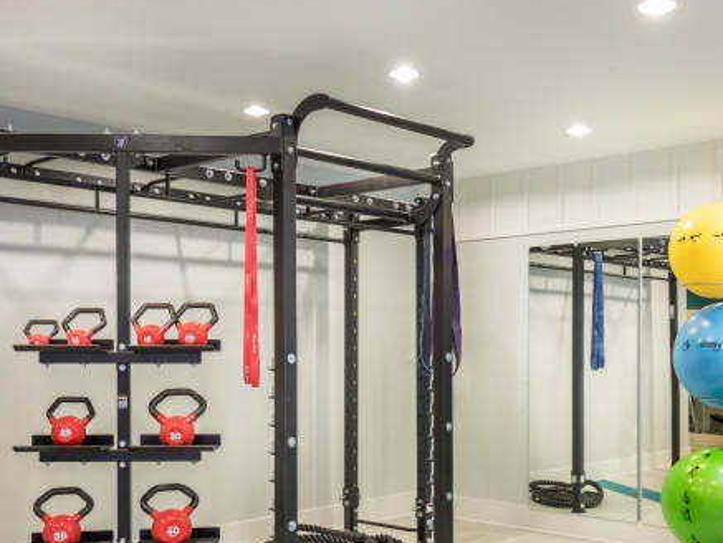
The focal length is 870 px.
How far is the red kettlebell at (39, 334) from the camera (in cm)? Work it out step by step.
Endpoints: (23, 332), (58, 332)
Real span ≈ 15.5 cm
Apparent span = 58 − 23 = 35 px
Distance = focal length × real span ÷ apparent span = 870 × 15.5 ÷ 35 = 385.3 cm
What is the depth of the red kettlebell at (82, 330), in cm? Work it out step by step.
Endpoints: (60, 323), (106, 323)
Real span ≈ 20.4 cm
Apparent span = 106 − 60 = 46 px
Distance = focal length × real span ÷ apparent span = 870 × 20.4 ÷ 46 = 385.8 cm
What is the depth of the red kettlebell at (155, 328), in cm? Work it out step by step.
Endpoints: (132, 320), (175, 320)
Real span ≈ 18.9 cm
Apparent span = 175 − 132 = 43 px
Distance = focal length × real span ÷ apparent span = 870 × 18.9 ÷ 43 = 382.4 cm
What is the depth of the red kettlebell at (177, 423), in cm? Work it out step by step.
Endpoints: (147, 407), (207, 407)
Real span ≈ 25.9 cm
Apparent span = 207 − 147 = 60 px
Distance = focal length × real span ÷ apparent span = 870 × 25.9 ÷ 60 = 375.6 cm
